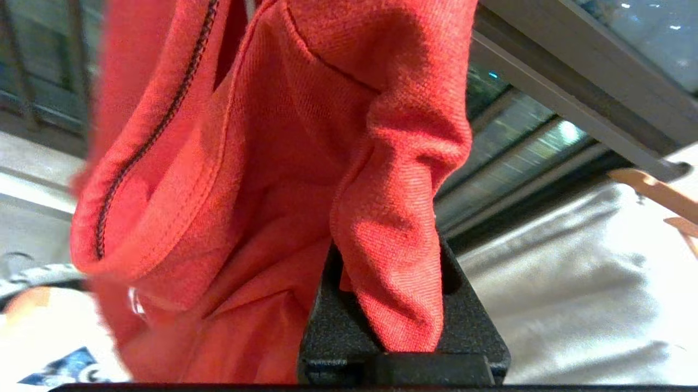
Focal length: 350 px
the surface at (575,93) depth value (centimeters) = 62.8
the surface at (563,59) / the surface at (570,99) distance (centimeters) = 8.3
the surface at (75,81) distance from lens (centimeters) = 78.5
3D dist the surface at (63,112) to the surface at (75,81) (centimeters) = 15.6
distance between the surface at (640,106) and the surface at (575,93) (centimeters) = 14.2
proximity winner the surface at (29,84) vs the surface at (563,59) = surface at (563,59)
the surface at (63,112) vs the surface at (570,99) depth delta (centimeters) = 25.6
measured depth of the surface at (640,106) (centimeters) = 65.4
